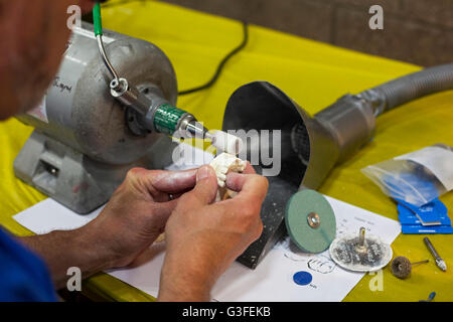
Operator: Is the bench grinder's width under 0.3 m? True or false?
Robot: True.
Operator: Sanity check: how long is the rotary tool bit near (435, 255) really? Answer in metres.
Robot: around 0.048 m
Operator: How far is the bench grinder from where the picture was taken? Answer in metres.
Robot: Estimated at 0.991 m.
